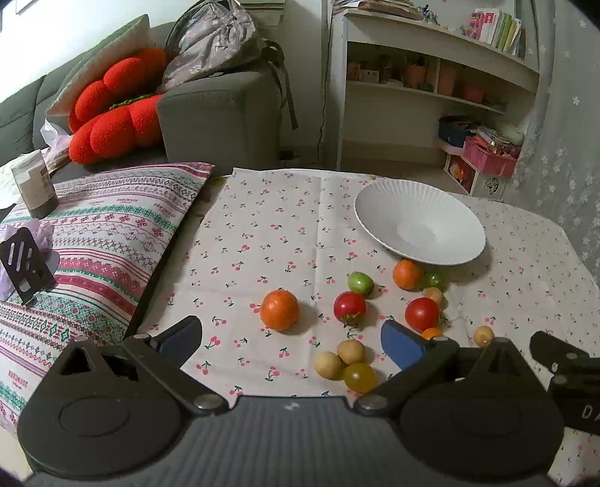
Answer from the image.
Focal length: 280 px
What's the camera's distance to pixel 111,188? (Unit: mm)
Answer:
415 mm
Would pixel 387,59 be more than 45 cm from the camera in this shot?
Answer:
yes
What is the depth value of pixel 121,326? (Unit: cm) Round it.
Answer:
25 cm
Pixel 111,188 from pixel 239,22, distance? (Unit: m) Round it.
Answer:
0.60 m
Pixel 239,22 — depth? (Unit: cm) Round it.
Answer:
58 cm
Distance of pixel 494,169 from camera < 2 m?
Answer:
yes
